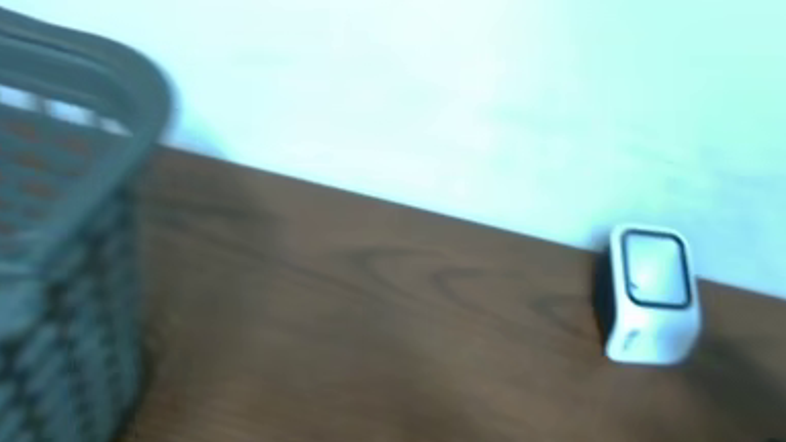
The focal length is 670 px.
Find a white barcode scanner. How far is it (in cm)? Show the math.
Location: (645, 283)
Edges: (646, 226), (646, 363)
Span in pixels = 363 - 226 = 137 px
Physical span ≈ 13.8 cm
Depth = focal length · physical span / span in pixels = 670 · 13.8 / 137 = 67.5 cm
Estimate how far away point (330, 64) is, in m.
0.649
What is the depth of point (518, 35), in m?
0.605
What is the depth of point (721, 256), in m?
0.759
